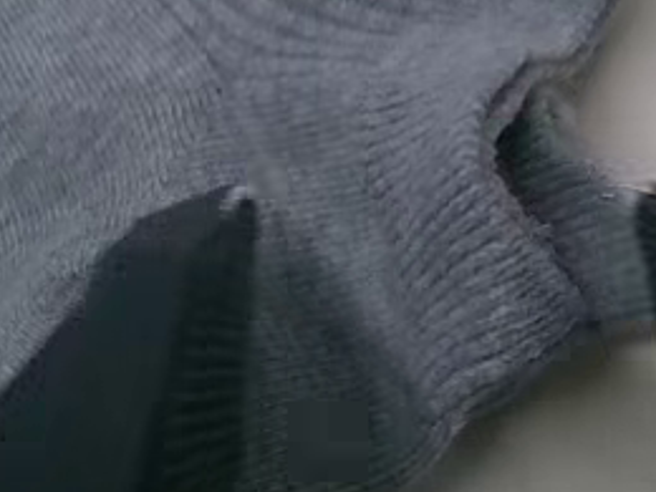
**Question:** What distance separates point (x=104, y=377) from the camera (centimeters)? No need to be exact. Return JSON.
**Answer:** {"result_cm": 7}

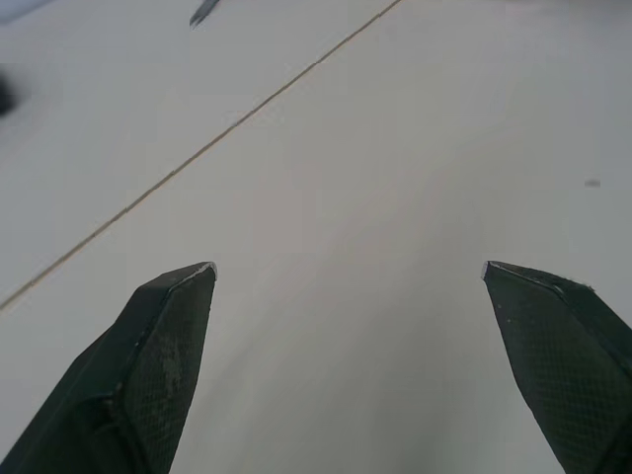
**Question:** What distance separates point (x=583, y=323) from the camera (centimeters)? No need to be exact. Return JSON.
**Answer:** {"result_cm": 6}

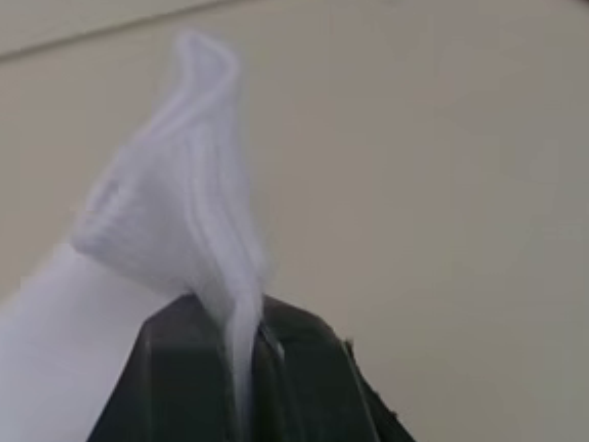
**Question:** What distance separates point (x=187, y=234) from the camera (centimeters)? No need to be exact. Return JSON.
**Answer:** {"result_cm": 9}

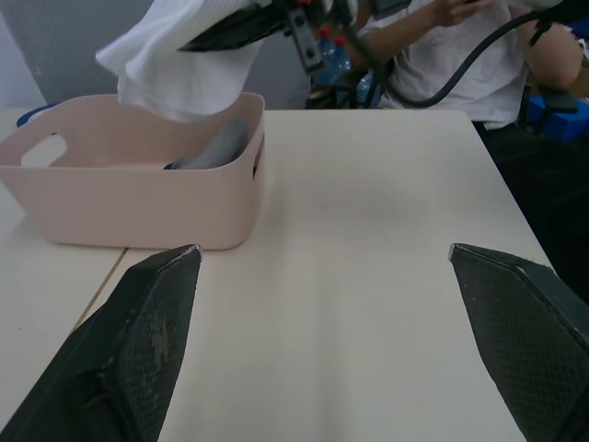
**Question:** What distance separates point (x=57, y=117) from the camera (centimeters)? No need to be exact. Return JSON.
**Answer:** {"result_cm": 40}

